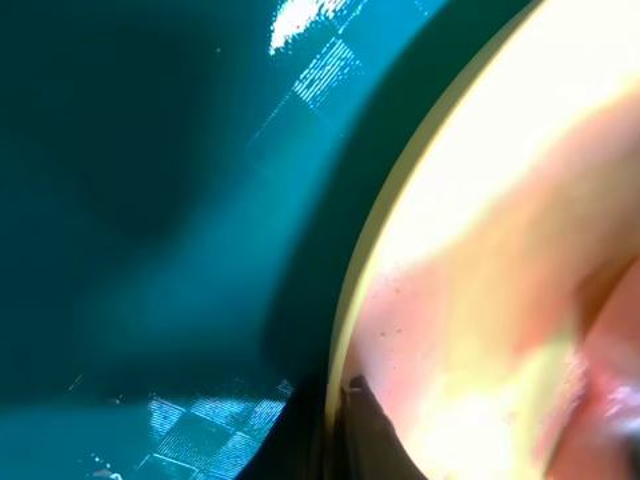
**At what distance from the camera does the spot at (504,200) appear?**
Around 92mm.

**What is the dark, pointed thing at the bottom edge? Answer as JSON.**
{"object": "gripper fingers"}

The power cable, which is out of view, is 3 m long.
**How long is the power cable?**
3 m

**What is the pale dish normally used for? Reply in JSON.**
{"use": "holding food"}

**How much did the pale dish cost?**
I can't tell its price from the photo.

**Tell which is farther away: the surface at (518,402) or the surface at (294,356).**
I'd go with the surface at (518,402).

